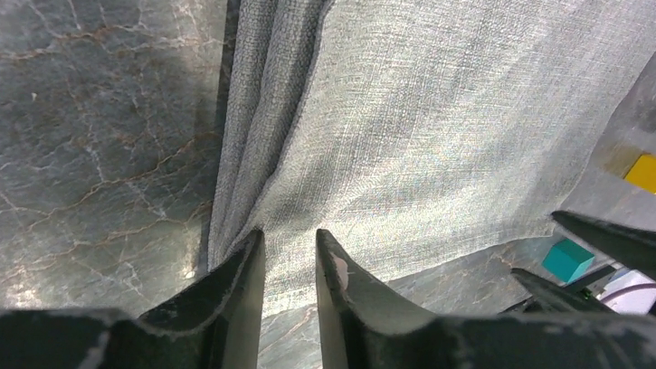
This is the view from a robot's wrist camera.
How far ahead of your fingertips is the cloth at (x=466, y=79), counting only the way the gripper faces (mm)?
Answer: Approx. 58 mm.
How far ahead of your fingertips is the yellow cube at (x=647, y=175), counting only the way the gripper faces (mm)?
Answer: Approx. 138 mm.
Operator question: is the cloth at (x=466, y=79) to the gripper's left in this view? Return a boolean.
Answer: False
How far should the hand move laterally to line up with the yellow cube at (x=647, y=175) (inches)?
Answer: Probably 12.1 in to the right.
